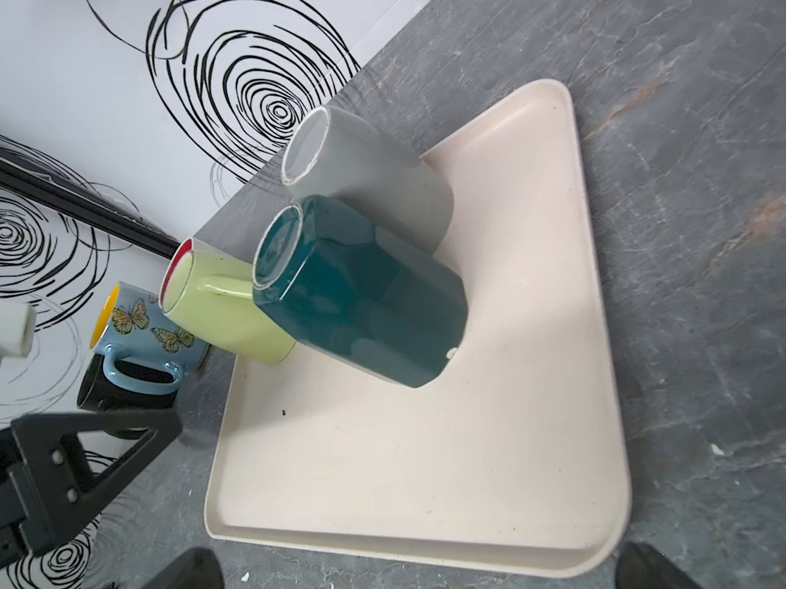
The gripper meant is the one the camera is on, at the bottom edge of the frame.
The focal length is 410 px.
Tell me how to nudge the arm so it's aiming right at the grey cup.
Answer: The offset is 46 mm to the left and 62 mm up.
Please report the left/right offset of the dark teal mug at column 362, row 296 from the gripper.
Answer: 31 mm to the left.
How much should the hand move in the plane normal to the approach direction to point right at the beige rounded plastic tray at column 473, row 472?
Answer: The in-plane displacement from the gripper axis to the beige rounded plastic tray at column 473, row 472 amounts to 29 mm to the right and 77 mm down.
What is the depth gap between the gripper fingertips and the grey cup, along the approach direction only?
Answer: I'd say 202 mm.
